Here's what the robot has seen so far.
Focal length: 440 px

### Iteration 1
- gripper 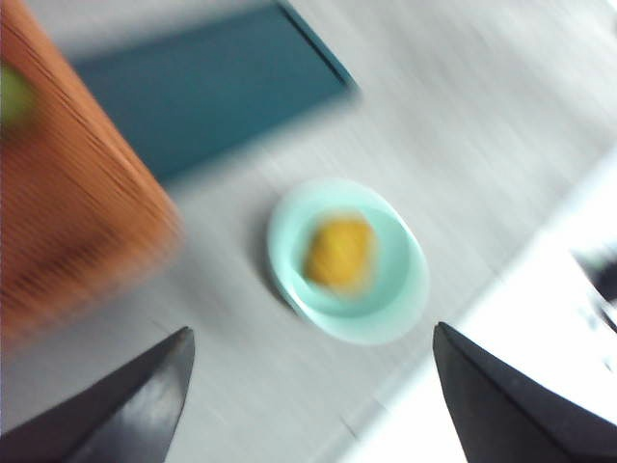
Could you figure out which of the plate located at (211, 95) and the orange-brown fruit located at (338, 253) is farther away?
plate

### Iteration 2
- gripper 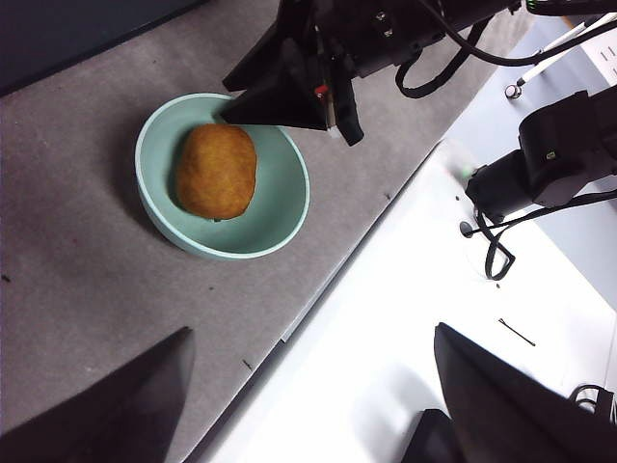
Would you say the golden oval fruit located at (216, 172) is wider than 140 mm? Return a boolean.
False
